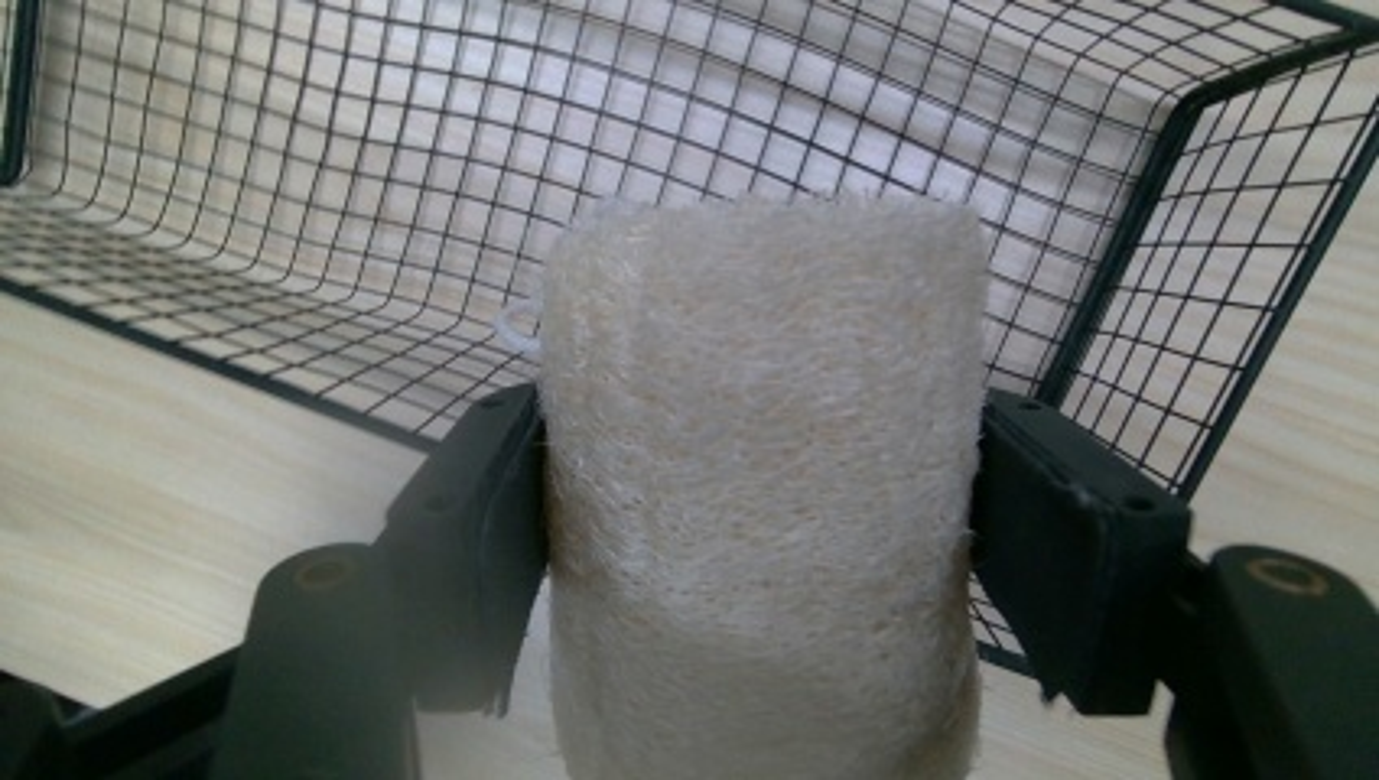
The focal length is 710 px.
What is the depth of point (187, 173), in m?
0.247
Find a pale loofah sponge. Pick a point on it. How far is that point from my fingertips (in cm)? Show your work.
Where the fingertips would meet: at (744, 430), depth ≈ 11.2 cm
Pale loofah sponge: at (765, 489), depth ≈ 7.8 cm
Ahead = object depth - fingertip depth = 7.8 - 11.2 = -3.4 cm
Right of the fingertips ≈ 0.0 cm
Down from the fingertips ≈ 0.5 cm
Distance = sqrt(ahead^2 + right^2 + down^2) = sqrt((-3.4)^2 + 0.0^2 + 0.5^2) = 3.4 cm
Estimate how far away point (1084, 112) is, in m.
0.202
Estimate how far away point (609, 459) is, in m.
0.081
